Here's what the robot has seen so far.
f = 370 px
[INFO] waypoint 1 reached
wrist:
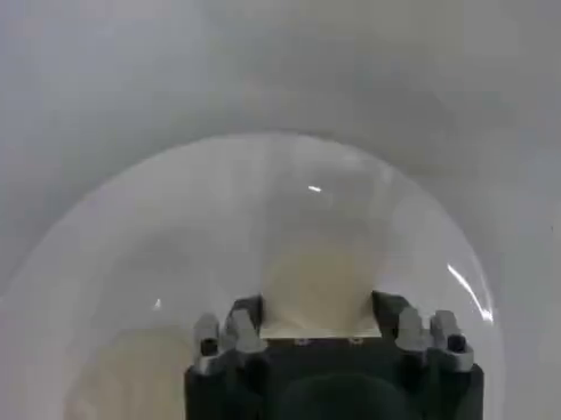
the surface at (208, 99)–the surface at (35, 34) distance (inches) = 3.8
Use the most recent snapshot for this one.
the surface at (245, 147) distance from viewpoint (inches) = 7.9
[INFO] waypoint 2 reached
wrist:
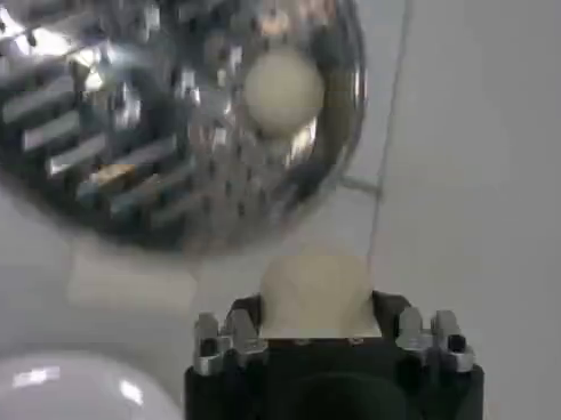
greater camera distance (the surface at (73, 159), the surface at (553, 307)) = surface at (553, 307)
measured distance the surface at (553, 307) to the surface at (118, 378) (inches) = 30.9
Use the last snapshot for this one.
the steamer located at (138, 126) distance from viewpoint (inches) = 11.9
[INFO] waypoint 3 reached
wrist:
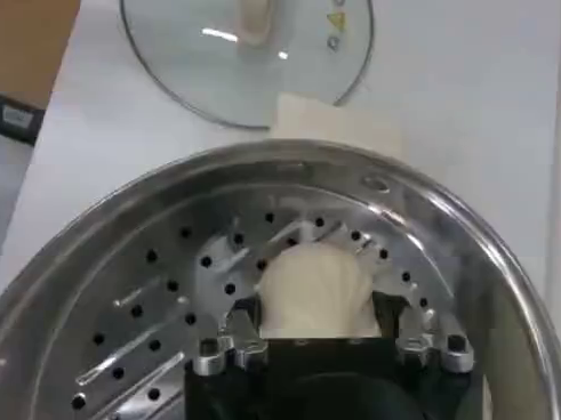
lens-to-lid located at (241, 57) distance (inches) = 16.2
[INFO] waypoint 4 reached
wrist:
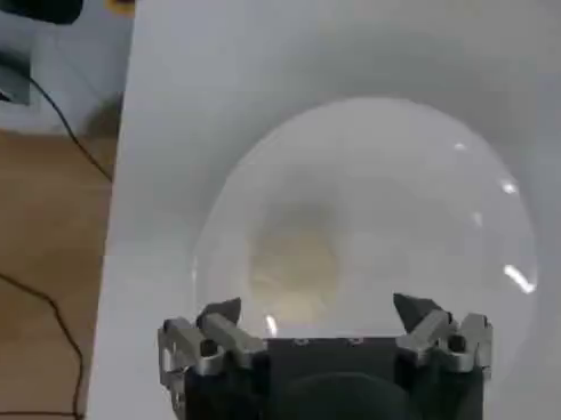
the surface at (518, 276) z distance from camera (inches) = 13.1
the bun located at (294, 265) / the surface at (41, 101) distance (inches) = 28.3
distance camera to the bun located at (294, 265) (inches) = 12.7
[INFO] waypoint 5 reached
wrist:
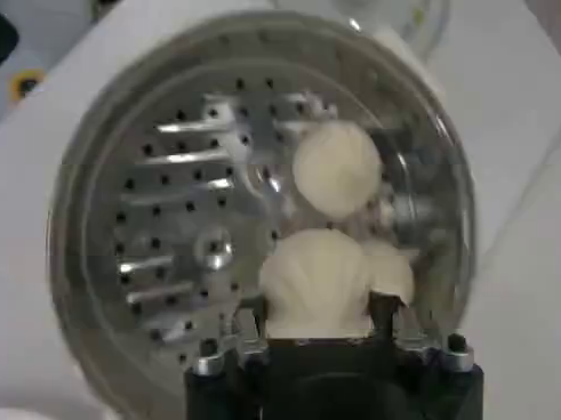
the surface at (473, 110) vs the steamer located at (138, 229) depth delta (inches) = 10.8
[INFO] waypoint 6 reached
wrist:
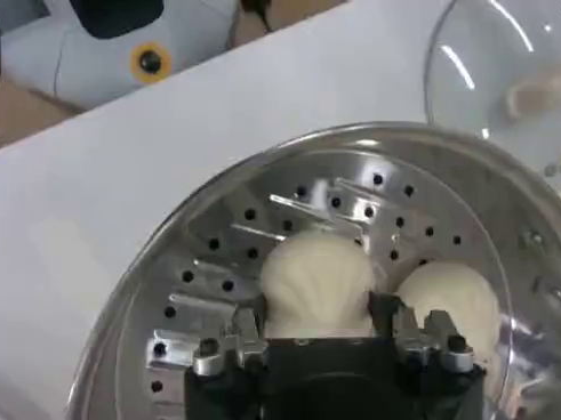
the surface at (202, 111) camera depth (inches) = 14.5
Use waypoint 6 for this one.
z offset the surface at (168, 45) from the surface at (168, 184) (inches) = 17.5
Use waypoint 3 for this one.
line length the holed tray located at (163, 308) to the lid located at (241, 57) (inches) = 11.4
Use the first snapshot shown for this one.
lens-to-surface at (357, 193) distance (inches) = 8.6
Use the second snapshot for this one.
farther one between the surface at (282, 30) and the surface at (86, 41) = surface at (282, 30)
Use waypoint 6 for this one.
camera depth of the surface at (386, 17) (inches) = 15.9
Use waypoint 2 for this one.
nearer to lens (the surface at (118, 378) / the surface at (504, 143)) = surface at (118, 378)
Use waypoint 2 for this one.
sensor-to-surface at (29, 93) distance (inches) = 10.8
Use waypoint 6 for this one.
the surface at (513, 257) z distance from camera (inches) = 10.1
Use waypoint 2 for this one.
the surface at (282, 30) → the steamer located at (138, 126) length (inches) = 6.6
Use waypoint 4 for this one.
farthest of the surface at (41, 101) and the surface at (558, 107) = surface at (41, 101)
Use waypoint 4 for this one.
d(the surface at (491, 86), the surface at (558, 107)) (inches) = 2.9
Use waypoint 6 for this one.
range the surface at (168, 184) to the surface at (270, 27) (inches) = 33.2
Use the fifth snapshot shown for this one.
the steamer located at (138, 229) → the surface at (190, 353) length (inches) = 4.0
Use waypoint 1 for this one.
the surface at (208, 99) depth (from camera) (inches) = 8.9
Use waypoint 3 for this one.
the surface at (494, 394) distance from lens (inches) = 8.9
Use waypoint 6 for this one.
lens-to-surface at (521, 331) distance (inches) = 10.4
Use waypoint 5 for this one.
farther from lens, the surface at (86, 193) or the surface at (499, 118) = surface at (499, 118)
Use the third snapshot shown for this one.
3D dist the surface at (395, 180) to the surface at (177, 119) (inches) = 10.7
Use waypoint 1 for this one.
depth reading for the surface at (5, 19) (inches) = 8.3
